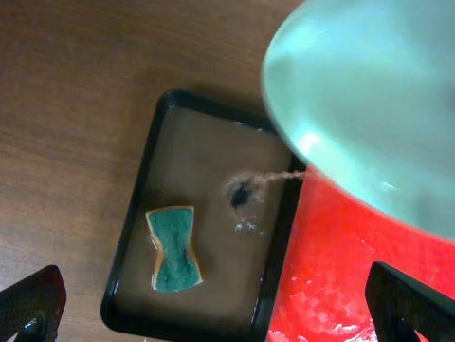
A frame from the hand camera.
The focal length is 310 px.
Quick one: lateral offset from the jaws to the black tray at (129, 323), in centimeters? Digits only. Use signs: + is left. +9.9
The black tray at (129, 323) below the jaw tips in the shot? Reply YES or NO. YES
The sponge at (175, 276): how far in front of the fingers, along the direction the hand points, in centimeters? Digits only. 18.7
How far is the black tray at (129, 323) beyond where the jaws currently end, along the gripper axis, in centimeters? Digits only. 16.3
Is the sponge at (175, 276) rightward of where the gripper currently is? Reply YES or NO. NO
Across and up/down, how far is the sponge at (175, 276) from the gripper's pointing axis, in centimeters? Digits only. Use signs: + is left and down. [+4.7, +18.6]
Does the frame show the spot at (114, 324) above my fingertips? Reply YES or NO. NO
